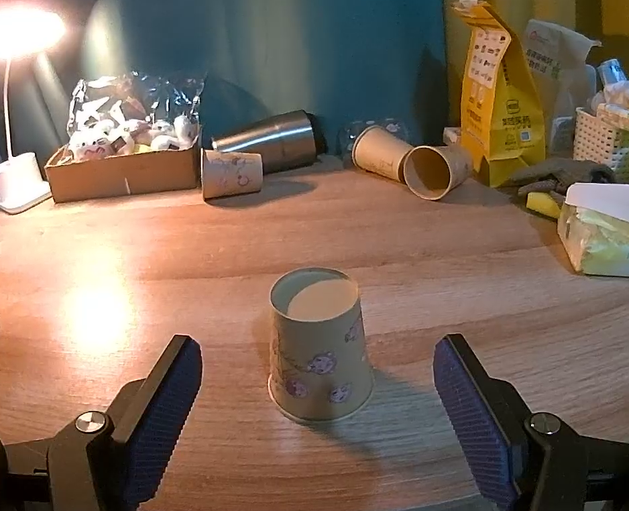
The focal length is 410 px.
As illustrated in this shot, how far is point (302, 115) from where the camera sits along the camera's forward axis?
0.620 metres

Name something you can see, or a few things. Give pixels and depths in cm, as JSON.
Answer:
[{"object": "round wooden table", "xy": [190, 261], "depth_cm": 43.3}, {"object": "paper cup", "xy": [320, 349], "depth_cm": 23.0}, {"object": "lit lamp", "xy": [15, 30], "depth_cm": 46.6}, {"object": "steel tumbler", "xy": [270, 137], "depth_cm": 60.9}]

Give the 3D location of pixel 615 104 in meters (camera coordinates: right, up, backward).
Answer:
(0.395, 0.191, -0.408)

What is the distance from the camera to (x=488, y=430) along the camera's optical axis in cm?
7.9

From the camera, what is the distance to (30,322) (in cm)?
34.1

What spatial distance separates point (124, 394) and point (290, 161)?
1.882 feet

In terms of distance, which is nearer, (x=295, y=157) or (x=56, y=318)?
(x=56, y=318)

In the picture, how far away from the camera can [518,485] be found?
2.56 inches

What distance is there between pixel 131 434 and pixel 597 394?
0.304 meters

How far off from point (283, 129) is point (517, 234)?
374 mm

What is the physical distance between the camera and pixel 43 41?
1.690 ft

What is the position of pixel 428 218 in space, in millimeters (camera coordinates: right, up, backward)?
(139, 45, -488)

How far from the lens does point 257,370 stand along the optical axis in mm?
301

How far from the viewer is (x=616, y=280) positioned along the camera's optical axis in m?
0.339

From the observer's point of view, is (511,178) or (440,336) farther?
(511,178)

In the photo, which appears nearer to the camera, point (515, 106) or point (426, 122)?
point (515, 106)

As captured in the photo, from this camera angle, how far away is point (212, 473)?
0.225 m

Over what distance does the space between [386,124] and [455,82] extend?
0.167 meters
